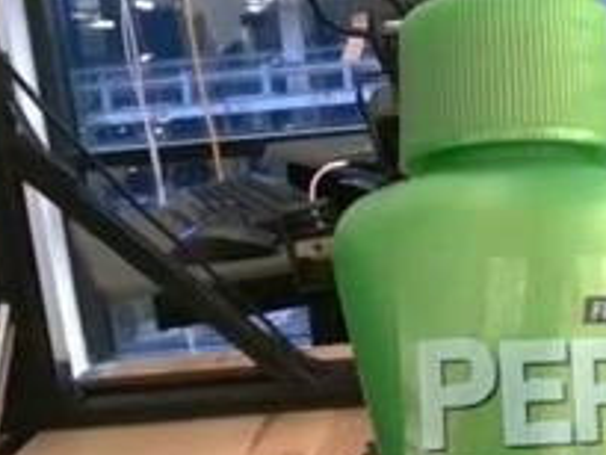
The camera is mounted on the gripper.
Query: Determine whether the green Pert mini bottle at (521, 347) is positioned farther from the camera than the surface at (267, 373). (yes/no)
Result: no
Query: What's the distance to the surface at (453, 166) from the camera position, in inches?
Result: 3.6 inches
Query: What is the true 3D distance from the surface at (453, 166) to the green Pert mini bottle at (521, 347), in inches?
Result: 0.8 inches
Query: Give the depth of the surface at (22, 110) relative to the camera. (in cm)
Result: 82.9 centimeters
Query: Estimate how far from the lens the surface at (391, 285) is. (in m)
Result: 0.086 meters
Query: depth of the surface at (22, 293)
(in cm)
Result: 82.1 centimeters
